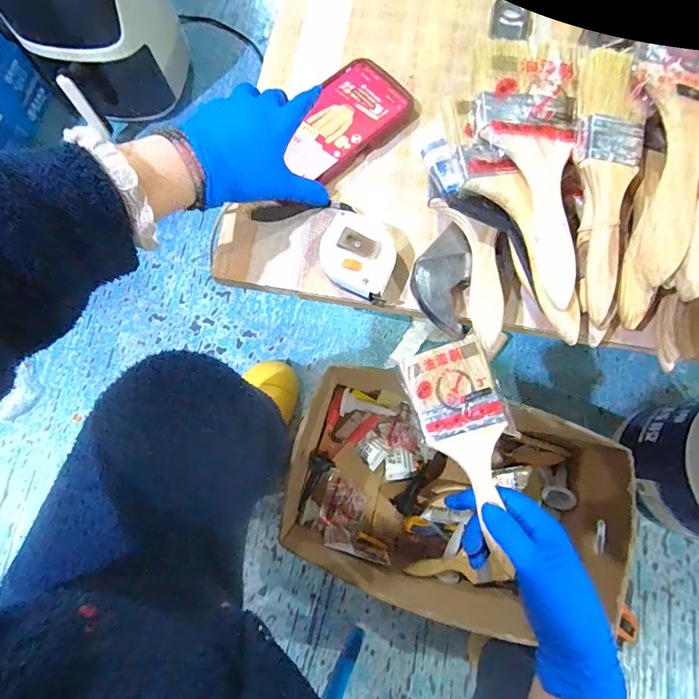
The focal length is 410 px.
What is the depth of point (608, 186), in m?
0.273
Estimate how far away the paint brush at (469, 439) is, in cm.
33.2
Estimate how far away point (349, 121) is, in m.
0.384
